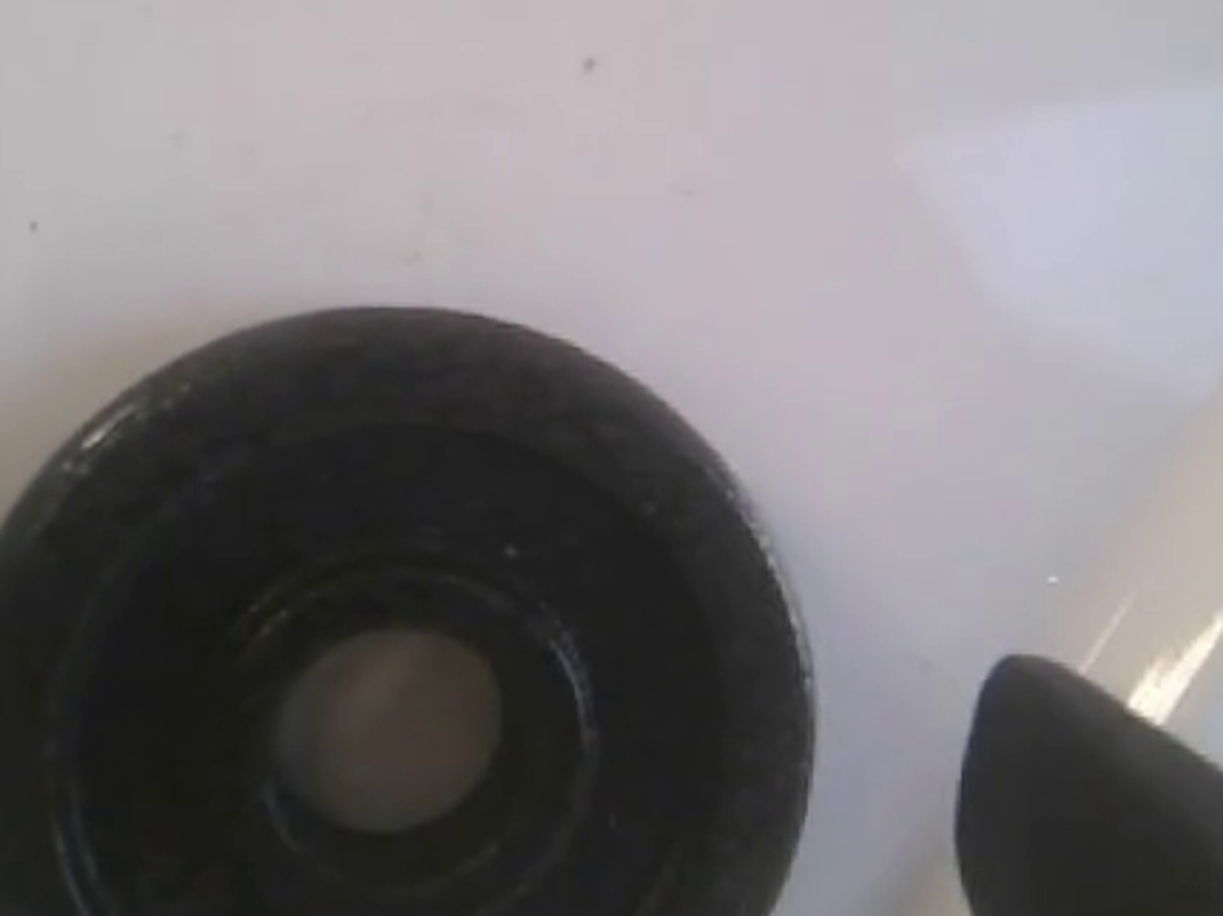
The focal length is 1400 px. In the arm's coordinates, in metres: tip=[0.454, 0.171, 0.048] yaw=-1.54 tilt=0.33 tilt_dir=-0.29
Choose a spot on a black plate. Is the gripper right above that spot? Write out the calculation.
Black plate: pixel (376, 732)
Spot straight below the gripper: (396, 722)
Gap right in the picture ≈ -0.002 m
Gap up in the picture ≈ -0.001 m
Picture right, in the arm's axes = (cos(yaw), sin(yaw)) = (cos(-1.54), sin(-1.54)) = (0.031, -1.000)
Picture up, in the arm's axes = (-sin(yaw), cos(yaw)) = (1.000, 0.031)
Move = gap right × picture right + gap up × picture up = -0.002 × (0.031, -1.000) + (-0.001) × (1.000, 0.031) = (-0.001, 0.002) m
New position = tip + move = (0.454, 0.171) + (-0.001, 0.002) = (0.453, 0.173) m
Length of the move = √((-0.001)² + 0.002²) = 0.002 m
Lined up (within 0.02 m)? 0.002 < 0.02, so yes
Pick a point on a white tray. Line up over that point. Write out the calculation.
White tray: pixel (894, 72)
Spot straight below the gripper: (396, 722)
Gap right in the picture ≈ 0.054 m
Gap up in the picture ≈ 0.072 m
Picture right, in the arm's axes = (cos(yaw), sin(yaw)) = (cos(-1.54), sin(-1.54)) = (0.031, -1.000)
Picture up, in the arm's axes = (-sin(yaw), cos(yaw)) = (1.000, 0.031)
Move = gap right × picture right + gap up × picture up = 0.054 × (0.031, -1.000) + 0.072 × (1.000, 0.031) = (0.074, -0.052) m
New position = tip + move = (0.454, 0.171) + (0.074, -0.052) = (0.528, 0.119) m
Length of the move = √(0.074² + (-0.052)²) = 0.090 m
Already lined up (within 0.02 m)? 0.090 ≥ 0.02, so no
